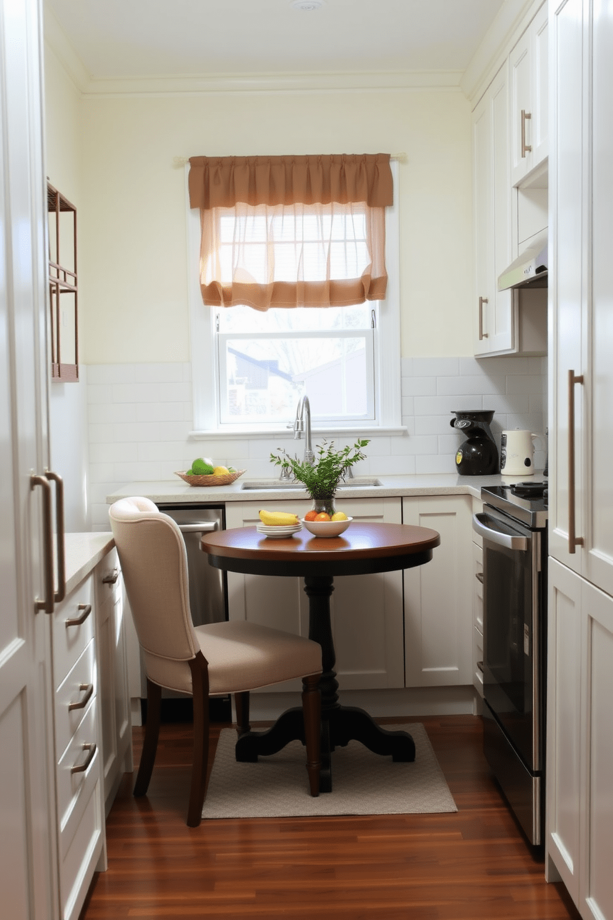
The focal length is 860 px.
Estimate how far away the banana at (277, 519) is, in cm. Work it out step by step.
Opposite edges: (259, 517), (299, 521)
Physical span: about 14.2 cm
Apparent span = sqrt((299 - 259)^2 + (521 - 517)^2) = 40 px
Depth = focal length * physical span / apparent span = 860 * 14.2 / 40 = 305.3 cm
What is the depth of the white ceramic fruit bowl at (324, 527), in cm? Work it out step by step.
Opposite edges: (303, 522), (351, 521)
Physical span: about 16.8 cm
Apparent span = sqrt((351 - 303)^2 + (522 - 521)^2) = 48 px
Depth = focal length * physical span / apparent span = 860 * 16.8 / 48 = 301.0 cm
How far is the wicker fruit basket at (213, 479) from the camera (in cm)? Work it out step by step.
Opposite edges: (174, 472), (245, 471)
Physical span: about 31.5 cm
Apparent span = sqrt((245 - 174)^2 + (472 - 471)^2) = 71 px
Depth = focal length * physical span / apparent span = 860 * 31.5 / 71 = 381.5 cm
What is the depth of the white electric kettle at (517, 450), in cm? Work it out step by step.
Opposite edges: (519, 429), (519, 475)
Physical span: about 20.5 cm
Apparent span = 475 - 429 = 46 px
Depth = focal length * physical span / apparent span = 860 * 20.5 / 46 = 383.3 cm
